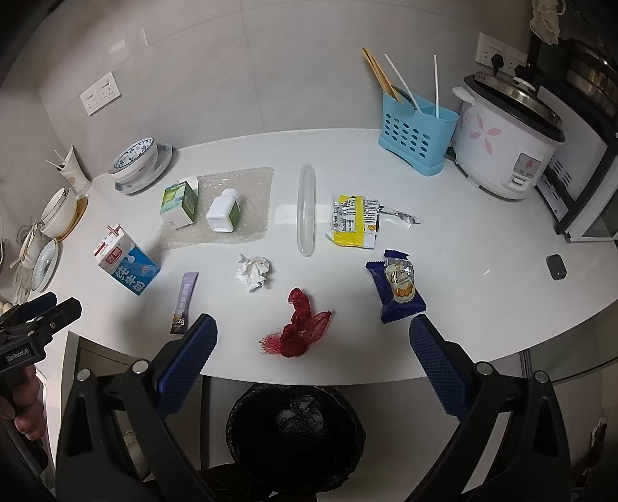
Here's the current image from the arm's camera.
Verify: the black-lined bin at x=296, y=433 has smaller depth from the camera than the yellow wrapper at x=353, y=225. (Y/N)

N

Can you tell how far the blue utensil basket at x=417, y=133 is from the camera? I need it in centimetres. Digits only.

38.3

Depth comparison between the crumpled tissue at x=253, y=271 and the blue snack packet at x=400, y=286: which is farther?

crumpled tissue

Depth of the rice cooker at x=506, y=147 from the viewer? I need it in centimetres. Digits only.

29.0

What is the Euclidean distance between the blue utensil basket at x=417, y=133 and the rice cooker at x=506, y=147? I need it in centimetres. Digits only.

17.7

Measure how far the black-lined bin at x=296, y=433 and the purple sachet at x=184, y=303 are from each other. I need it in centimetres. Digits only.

53.9

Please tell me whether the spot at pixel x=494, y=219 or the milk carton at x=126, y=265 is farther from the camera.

spot at pixel x=494, y=219

